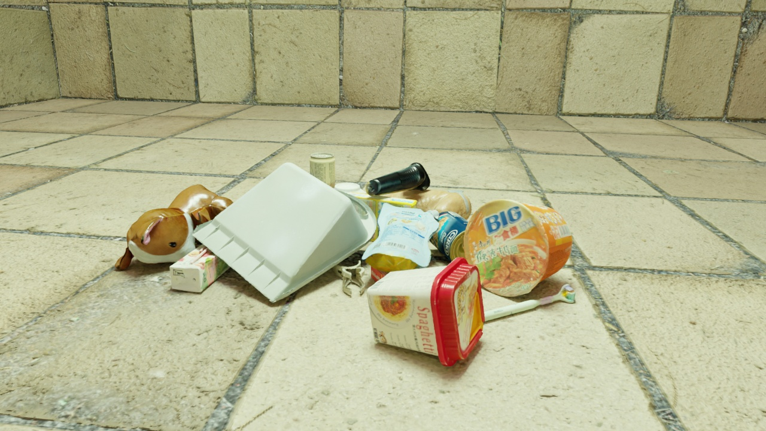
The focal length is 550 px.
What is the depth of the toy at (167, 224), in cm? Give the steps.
Edge pixels: (116, 268), (221, 196)
Real size parallel to the image plane ≈ 22.2 cm
Size in pixels = √((221 - 116)² + (268 - 196)²) = 127 px
Distance = focal length · real size / size in pixels = 550 · 22.2 / 127 = 96.1 cm
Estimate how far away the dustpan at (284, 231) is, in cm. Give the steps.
Edge pixels: (194, 235), (375, 219)
Real size parallel to the image plane ≈ 31.5 cm
Size in pixels = √((375 - 194)² + (235 - 219)²) = 182 px
Distance = focal length · real size / size in pixels = 550 · 31.5 / 182 = 95.2 cm
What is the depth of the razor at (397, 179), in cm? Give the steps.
Edge pixels: (365, 187), (430, 180)
Real size parallel to the image plane ≈ 12.8 cm
Size in pixels = √((430 - 365)² + (187 - 180)²) = 65 px
Distance = focal length · real size / size in pixels = 550 · 12.8 / 65 = 108.3 cm
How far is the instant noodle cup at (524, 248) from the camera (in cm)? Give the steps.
Edge pixels: (463, 247), (571, 247)
Real size parallel to the image plane ≈ 17.2 cm
Size in pixels = 571 - 463 = 108 px
Distance = focal length · real size / size in pixels = 550 · 17.2 / 108 = 87.6 cm
